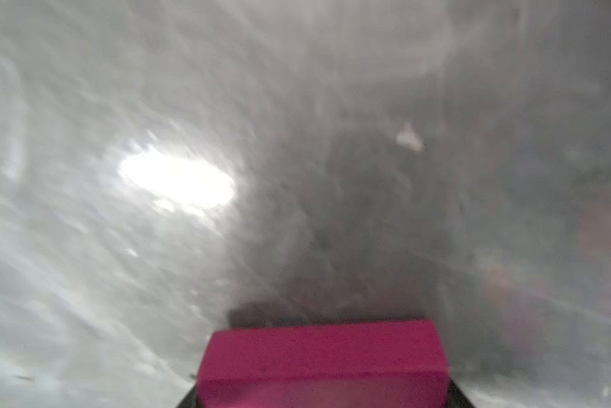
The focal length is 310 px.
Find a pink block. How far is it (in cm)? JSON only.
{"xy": [316, 385], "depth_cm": 7.5}
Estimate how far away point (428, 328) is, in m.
0.081
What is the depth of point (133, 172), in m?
0.072
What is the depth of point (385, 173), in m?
0.069
